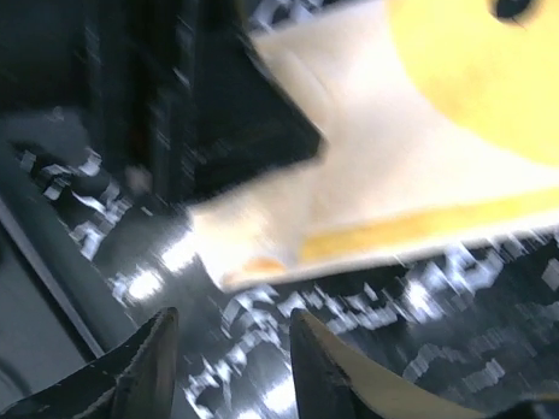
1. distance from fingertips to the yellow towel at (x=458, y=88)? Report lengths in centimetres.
17.1 cm
